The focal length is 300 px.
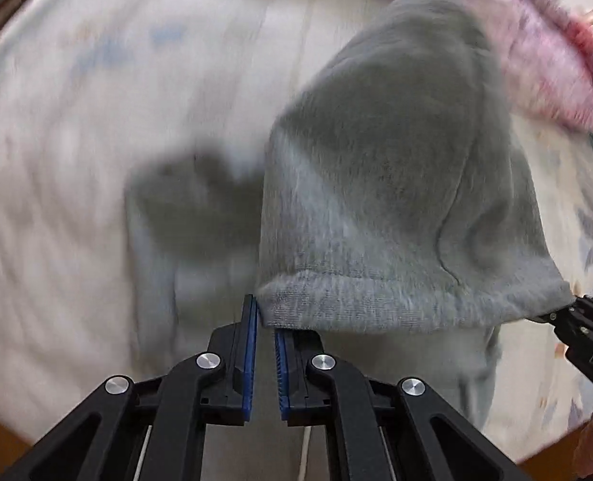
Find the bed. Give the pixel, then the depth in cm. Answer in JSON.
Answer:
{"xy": [39, 172], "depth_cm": 24.4}

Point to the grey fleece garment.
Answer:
[398,190]

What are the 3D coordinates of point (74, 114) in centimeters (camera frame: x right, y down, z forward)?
(-27.9, -16.1, 26.8)

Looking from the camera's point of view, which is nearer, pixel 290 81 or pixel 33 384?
pixel 33 384

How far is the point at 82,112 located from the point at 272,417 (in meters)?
0.42

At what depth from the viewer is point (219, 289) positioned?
26.0 centimetres

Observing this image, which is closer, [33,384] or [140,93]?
[33,384]

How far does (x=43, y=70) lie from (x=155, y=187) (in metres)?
0.32

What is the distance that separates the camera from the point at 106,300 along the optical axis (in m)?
0.24

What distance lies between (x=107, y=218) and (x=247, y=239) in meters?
0.15

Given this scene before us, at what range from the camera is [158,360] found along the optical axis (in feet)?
0.79

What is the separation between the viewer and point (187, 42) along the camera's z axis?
0.33m

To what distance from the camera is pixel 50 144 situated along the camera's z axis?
0.25 meters

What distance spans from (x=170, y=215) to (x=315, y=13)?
41.6 cm

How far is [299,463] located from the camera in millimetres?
237

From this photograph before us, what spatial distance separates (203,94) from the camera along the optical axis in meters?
0.31

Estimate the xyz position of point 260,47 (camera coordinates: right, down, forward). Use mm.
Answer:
(-44, -272, 346)

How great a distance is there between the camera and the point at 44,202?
9.43 inches
